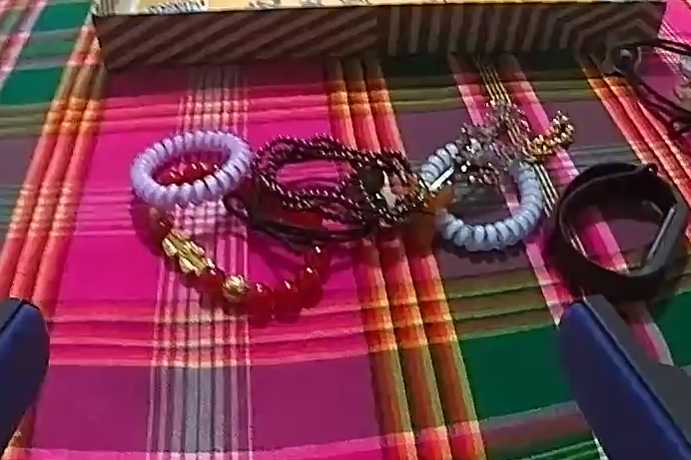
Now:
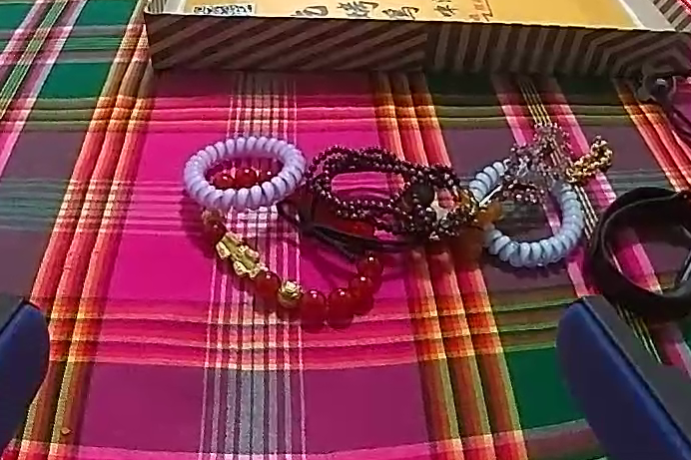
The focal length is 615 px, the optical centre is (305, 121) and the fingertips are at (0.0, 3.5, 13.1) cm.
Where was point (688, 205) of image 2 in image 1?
[655, 178]
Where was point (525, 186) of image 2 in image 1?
[480, 167]
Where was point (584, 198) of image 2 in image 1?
[544, 176]
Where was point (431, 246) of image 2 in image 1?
[382, 234]
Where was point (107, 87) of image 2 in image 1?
[60, 91]
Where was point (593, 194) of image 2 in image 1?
[554, 172]
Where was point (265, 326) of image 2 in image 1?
[211, 323]
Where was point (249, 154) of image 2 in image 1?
[197, 149]
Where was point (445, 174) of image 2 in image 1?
[394, 159]
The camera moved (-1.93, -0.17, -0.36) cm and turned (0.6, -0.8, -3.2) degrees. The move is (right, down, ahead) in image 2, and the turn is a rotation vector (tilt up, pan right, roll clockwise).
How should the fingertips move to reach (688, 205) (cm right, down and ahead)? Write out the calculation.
Same point in image 1: (655, 178)
Lens distortion: too large to triangulate
Estimated depth ≈ 23.2 cm
Right of the camera ≈ 16.9 cm
Down from the camera ≈ 3.7 cm
Offset = (right, down, depth) - fingertips = (16.9, 3.7, 23.2) - (0.0, 3.5, 13.1) = (16.9, 0.2, 10.1) cm
Would the fingertips close on that exact spot? no
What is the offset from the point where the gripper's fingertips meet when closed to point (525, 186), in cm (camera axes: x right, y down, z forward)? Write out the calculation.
Same point in image 1: (480, 167)
Lens distortion: too large to triangulate
Estimated depth ≈ 24.7 cm
Right of the camera ≈ 9.3 cm
Down from the camera ≈ 2.7 cm
Offset = (right, down, depth) - fingertips = (9.3, 2.7, 24.7) - (0.0, 3.5, 13.1) = (9.3, -0.8, 11.6) cm
Would the fingertips close on that exact spot? no
